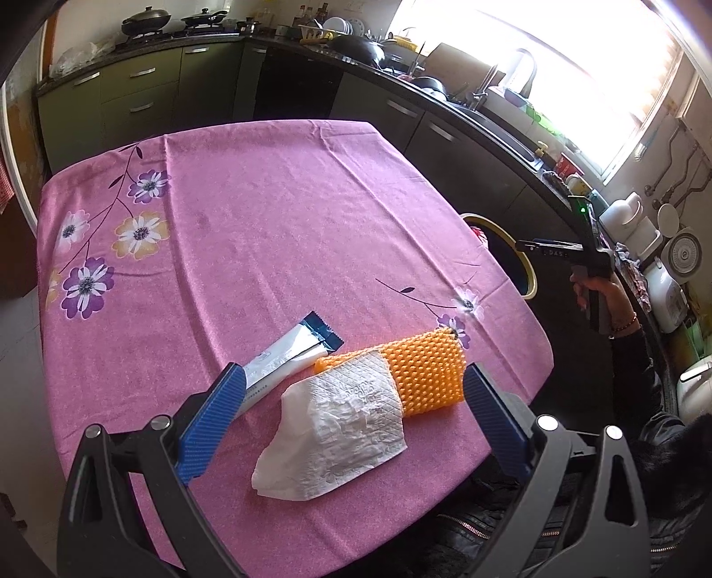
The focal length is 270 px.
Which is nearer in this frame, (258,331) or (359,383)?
(359,383)

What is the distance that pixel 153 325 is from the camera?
0.185 m

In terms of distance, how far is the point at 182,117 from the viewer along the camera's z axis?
115.8 cm

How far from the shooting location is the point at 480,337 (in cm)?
29.6

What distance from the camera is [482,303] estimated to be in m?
0.329

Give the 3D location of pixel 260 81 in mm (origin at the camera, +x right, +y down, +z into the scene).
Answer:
(-515, -1159, 1117)

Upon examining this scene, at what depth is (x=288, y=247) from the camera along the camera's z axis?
0.277m

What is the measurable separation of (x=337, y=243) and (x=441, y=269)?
13.7 centimetres

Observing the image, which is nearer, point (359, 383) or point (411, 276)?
point (359, 383)

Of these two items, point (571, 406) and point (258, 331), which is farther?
point (571, 406)

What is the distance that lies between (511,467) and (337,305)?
21.0 centimetres

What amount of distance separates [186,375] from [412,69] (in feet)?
4.815

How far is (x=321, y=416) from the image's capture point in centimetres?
15.6

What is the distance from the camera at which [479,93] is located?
87.6cm

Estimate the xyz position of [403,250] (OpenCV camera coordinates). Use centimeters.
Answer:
(6.2, -5.0, 33.3)

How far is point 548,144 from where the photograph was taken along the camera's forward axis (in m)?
0.883

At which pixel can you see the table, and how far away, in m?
[267, 249], 0.268 m

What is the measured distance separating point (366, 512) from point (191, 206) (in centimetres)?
34.7
